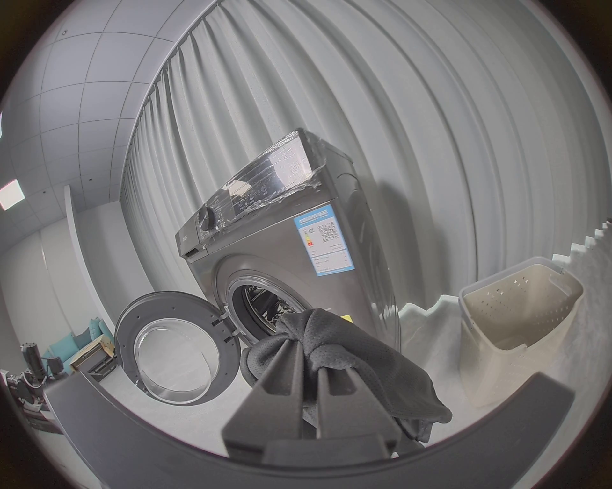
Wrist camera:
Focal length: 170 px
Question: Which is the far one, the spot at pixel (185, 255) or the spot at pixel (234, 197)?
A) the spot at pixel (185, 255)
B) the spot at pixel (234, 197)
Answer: A

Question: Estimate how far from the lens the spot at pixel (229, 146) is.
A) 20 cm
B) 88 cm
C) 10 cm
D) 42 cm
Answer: B

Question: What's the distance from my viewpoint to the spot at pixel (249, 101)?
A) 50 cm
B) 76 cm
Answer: B

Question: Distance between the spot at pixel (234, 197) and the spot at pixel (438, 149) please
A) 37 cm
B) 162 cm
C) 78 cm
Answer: C

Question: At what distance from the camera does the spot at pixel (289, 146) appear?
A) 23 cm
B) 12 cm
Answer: A

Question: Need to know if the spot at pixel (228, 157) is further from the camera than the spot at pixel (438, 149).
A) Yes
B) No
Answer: A

